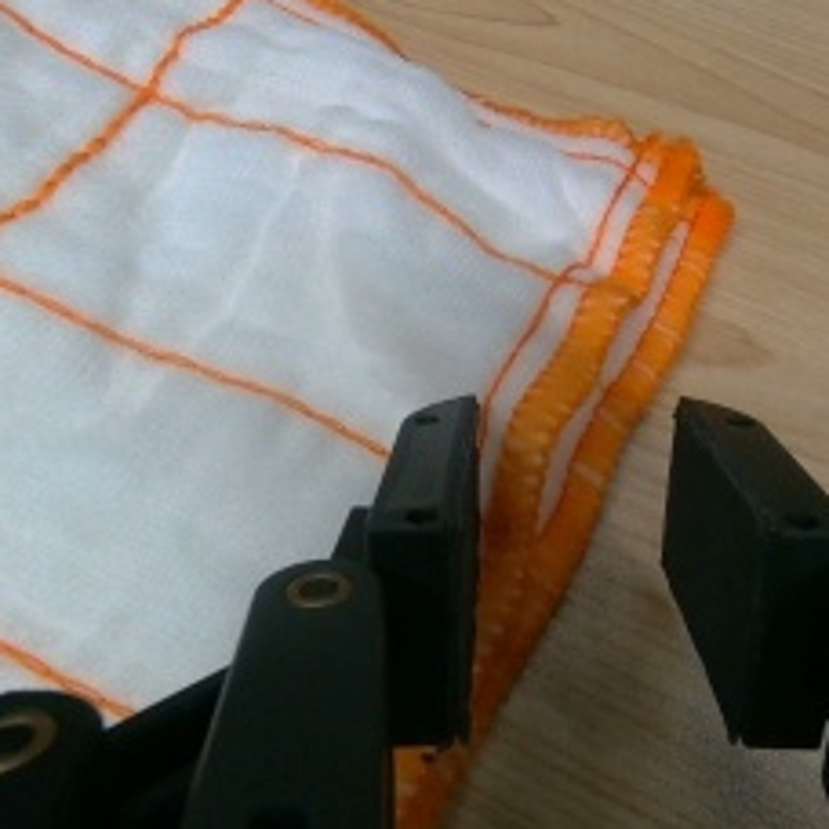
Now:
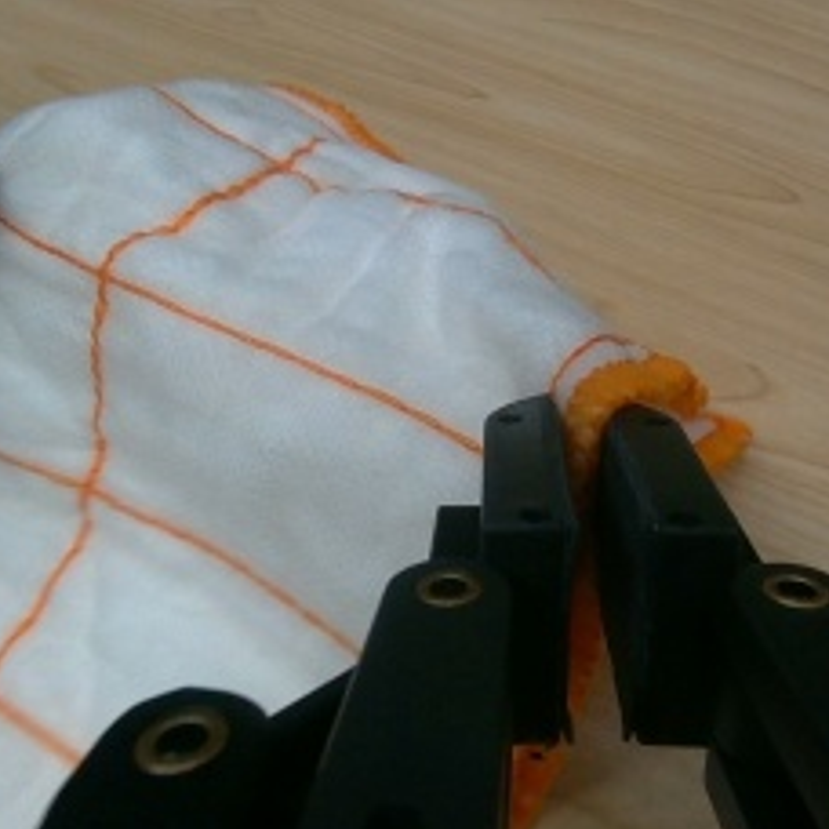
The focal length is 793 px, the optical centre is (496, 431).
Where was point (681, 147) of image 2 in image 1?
out of view
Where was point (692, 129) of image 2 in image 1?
out of view
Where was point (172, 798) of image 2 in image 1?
on the gripper
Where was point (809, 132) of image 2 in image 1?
out of view
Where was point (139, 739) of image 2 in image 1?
on the gripper
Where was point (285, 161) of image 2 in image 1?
moved
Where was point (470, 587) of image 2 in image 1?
on the gripper
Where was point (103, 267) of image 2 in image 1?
moved
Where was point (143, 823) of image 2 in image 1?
on the gripper
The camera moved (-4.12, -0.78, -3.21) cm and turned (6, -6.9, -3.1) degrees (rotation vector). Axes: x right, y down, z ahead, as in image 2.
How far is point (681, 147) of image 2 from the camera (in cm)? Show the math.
Same point in image 1: out of view, so can't triangulate
Depth ≈ 22.4 cm
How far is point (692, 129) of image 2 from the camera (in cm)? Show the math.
Same point in image 1: out of view, so can't triangulate
Depth ≈ 22.7 cm
